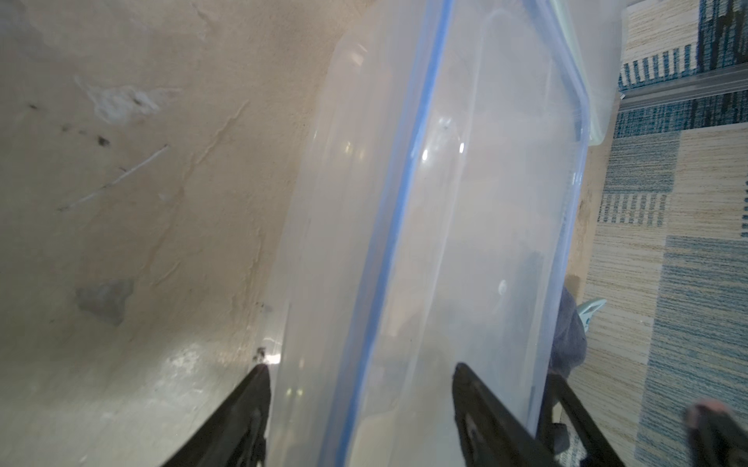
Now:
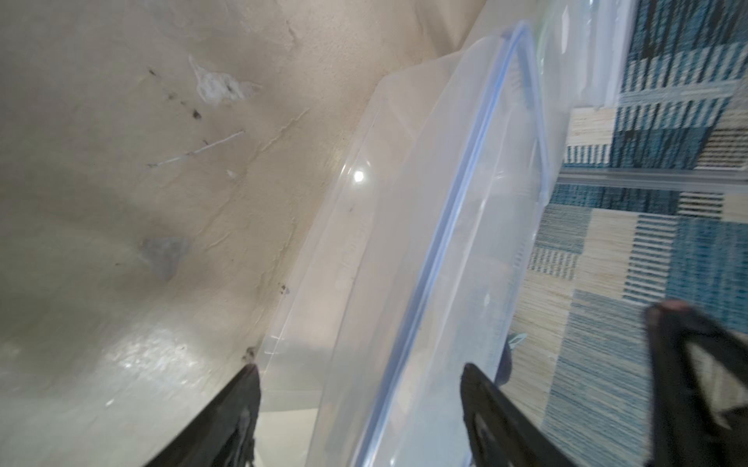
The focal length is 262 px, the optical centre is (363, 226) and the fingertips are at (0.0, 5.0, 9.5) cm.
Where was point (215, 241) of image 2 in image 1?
[164, 274]
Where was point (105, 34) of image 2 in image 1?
out of view
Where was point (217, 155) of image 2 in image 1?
[141, 180]
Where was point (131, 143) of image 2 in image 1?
[30, 190]
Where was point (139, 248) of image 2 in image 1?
[73, 300]
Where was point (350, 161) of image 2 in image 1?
[317, 149]
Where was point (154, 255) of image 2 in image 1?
[93, 303]
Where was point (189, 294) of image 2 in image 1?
[147, 335]
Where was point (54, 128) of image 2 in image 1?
out of view
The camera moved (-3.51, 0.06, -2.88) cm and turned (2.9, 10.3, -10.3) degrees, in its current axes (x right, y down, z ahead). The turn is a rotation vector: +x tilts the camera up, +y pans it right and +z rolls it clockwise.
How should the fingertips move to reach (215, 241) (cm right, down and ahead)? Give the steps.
Same point in image 1: (164, 274)
Lens distortion: small
With the camera's turn undone = (164, 274) rotated by (-2.9, -10.3, 10.3) degrees = (67, 250)
Disparity in x = 67 − 215 = -148 px
Pixels from centre = 67 − 363 = -296 px
Depth = (focal length × move right − pixels from centre × move ahead) / disparity = (262 × (-3.51) − (-296) × (-2.88)) / (-148) = (-919.62 − 852.48) / (-148) = -1772.1 / (-148) = 12.0 cm
Right of the camera = (x − centre x) × depth / focal length = (215 − 363) × 12.0 / 262 = -6.8 cm
Down from the camera = (y − centre y) × depth / focal length = (241 − 226) × 12.0 / 262 = 0.7 cm
Offset = (right, down, depth) − fingertips = (-6.8, 0.7, 12.0) − (0.0, 5.0, 9.5) = (-6.8, -4.3, 2.5) cm
Between the fingers? no
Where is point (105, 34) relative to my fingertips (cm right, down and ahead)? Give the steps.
Same point in image 1: out of view, so can't triangulate
Estimated depth ≈ 8.6 cm
Right of the camera ≈ -8.5 cm
Down from the camera ≈ -6.0 cm
Offset = (right, down, depth) − fingertips = (-8.5, -6.0, 8.6) − (0.0, 5.0, 9.5) = (-8.5, -11.0, -0.9) cm
Between the fingers? no
